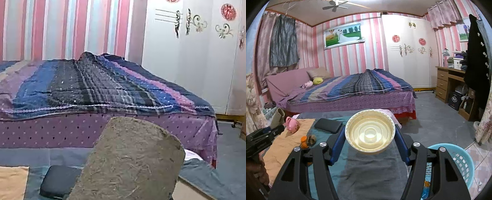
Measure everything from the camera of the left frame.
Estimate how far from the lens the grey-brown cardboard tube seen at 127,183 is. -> 10 cm
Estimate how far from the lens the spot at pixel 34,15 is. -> 255 cm
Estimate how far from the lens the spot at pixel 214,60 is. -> 251 cm
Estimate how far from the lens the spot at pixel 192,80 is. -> 251 cm
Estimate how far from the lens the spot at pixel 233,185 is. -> 130 cm
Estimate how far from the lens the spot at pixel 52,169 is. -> 40 cm
